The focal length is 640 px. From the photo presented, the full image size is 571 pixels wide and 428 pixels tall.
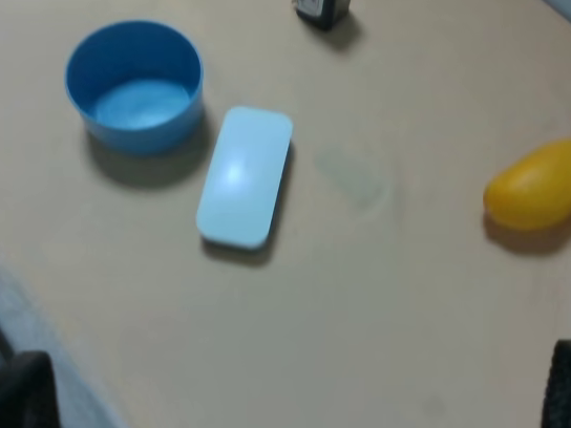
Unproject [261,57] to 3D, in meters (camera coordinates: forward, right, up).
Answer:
(0.614, -0.022, 0.149)

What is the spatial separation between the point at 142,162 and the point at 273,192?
0.400 feet

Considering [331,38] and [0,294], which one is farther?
[331,38]

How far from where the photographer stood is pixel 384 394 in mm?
482

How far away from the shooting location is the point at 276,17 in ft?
2.084

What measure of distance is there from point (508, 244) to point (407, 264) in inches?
3.48

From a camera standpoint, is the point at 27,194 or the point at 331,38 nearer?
the point at 27,194

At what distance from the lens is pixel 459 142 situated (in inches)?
22.90

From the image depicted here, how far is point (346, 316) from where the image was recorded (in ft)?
1.662

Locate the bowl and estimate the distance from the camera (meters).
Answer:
(135, 80), 0.593 meters

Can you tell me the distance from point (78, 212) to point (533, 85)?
1.415ft

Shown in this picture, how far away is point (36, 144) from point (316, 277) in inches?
10.66

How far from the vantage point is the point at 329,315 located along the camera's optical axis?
507 millimetres

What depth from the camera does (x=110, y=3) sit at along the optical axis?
2.077 ft

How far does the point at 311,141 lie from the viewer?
22.69 inches

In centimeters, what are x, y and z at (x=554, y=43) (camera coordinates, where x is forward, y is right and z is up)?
(63.4, 26.3, 16.6)

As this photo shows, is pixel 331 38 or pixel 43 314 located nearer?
pixel 43 314

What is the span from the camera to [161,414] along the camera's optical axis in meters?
0.468
